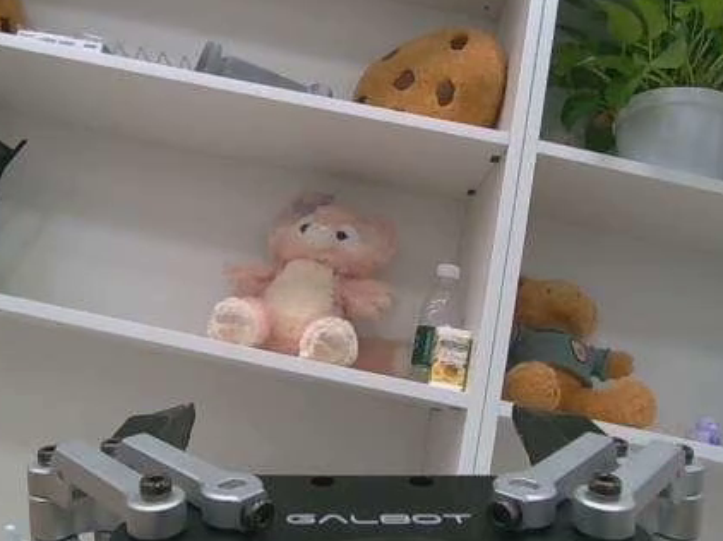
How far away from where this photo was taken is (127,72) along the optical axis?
86.8 centimetres

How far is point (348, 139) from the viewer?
956mm

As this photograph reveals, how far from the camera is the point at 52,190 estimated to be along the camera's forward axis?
1.064m

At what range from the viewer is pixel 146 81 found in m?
0.890

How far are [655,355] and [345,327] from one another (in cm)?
55.4

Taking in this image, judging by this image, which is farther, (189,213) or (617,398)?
(189,213)

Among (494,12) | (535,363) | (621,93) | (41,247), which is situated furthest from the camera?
(494,12)

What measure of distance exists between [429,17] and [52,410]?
895 millimetres

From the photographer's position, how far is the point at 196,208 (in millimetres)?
1076

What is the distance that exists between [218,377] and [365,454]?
0.253 meters

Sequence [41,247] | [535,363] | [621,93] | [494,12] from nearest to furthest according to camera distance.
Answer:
[535,363], [621,93], [41,247], [494,12]

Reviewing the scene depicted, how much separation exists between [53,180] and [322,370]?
1.941 ft

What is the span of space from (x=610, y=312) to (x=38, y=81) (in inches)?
37.37

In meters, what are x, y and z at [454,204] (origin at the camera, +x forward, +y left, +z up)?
(1.113, -0.152, 0.109)

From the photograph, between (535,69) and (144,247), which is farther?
(144,247)

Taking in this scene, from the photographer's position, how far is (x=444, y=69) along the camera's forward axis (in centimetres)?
98.3

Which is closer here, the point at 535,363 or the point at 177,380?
the point at 535,363

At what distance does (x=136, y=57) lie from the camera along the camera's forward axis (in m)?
1.105

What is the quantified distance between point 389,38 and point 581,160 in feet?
1.443

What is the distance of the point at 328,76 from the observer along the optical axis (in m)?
1.132

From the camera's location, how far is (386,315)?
1064 mm

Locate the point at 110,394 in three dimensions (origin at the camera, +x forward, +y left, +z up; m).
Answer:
(1.003, 0.383, -0.190)

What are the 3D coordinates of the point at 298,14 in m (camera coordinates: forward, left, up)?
(1.150, 0.109, 0.445)
